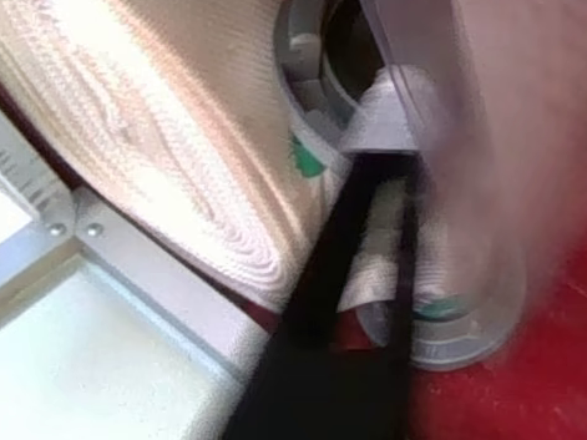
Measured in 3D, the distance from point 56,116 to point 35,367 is 0.148 m.
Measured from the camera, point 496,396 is 0.479 m away.
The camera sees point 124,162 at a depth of 0.452 m.
